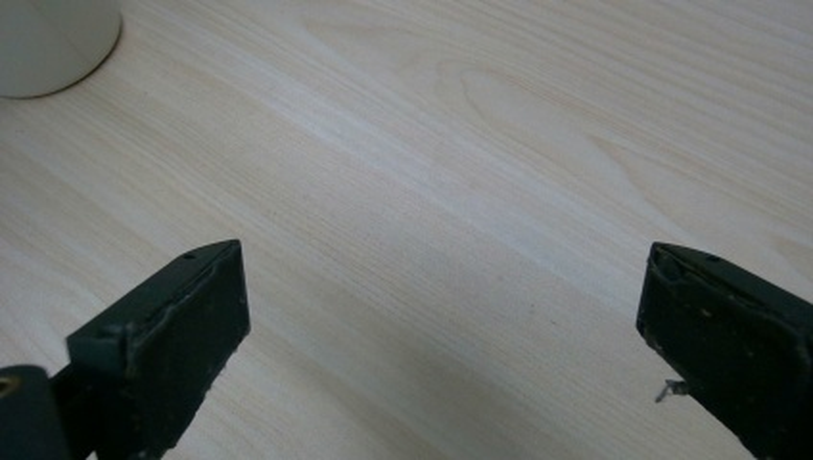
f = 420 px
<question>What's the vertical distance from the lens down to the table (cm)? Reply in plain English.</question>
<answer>The camera is at 16.6 cm.</answer>
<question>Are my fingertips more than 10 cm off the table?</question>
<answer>No.</answer>
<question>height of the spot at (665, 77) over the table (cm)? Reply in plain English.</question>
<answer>It's 0.0 cm up.</answer>
